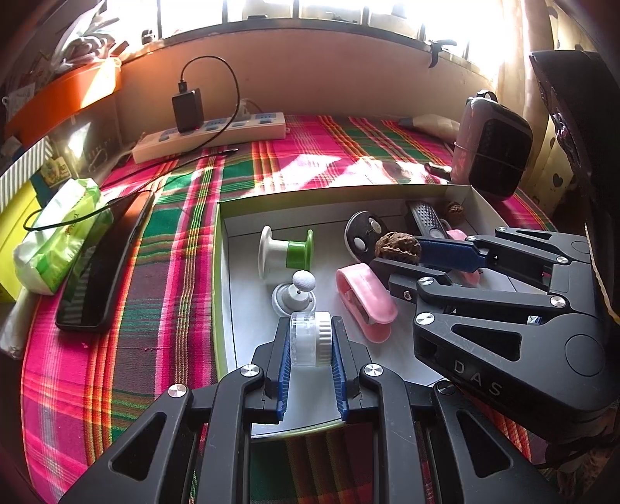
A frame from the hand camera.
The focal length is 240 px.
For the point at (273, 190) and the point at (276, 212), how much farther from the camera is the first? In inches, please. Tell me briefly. Around 2.0 inches, I think.
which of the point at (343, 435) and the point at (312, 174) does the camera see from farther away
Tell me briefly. Farther: the point at (312, 174)
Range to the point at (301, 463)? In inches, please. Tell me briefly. I'd estimate 3.5 inches.
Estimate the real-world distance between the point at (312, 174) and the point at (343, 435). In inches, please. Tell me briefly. About 9.5 inches, straight-line.
